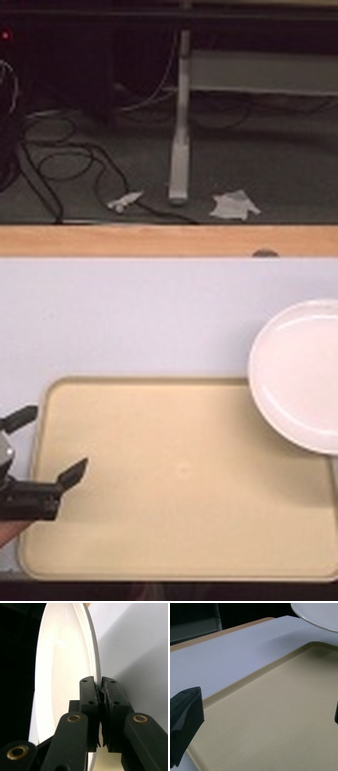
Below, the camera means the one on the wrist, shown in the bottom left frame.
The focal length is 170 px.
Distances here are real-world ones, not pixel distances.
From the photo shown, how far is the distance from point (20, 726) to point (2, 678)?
0.39 metres

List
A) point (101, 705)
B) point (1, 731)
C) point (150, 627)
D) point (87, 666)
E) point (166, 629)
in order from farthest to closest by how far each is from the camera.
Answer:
point (1, 731)
point (150, 627)
point (166, 629)
point (87, 666)
point (101, 705)

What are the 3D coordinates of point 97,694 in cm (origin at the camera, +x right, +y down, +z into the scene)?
(0.7, 0.4, 9.3)

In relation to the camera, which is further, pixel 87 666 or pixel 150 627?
pixel 150 627

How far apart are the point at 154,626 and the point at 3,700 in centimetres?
123.9

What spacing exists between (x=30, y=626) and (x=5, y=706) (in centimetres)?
71.7

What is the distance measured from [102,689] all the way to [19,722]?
1241 millimetres

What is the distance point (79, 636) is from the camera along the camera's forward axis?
179 millimetres

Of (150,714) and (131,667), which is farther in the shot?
(131,667)

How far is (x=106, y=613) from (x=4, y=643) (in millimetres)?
1313

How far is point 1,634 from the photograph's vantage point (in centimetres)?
145.9

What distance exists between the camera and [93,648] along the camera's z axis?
103 millimetres

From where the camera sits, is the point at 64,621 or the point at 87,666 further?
the point at 64,621

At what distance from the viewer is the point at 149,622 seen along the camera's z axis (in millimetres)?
212

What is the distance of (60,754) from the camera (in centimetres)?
5.3

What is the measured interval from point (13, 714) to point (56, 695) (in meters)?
1.11

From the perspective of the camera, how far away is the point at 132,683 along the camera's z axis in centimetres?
21.8

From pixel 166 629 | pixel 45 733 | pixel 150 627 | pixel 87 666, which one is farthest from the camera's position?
pixel 45 733

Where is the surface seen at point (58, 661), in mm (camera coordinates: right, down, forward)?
(-33, -33, 225)

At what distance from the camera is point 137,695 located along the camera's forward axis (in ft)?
0.68

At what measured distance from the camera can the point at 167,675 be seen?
0.569 ft

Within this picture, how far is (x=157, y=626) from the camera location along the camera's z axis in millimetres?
197

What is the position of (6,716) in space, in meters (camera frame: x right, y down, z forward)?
(-0.538, 0.205, 1.201)
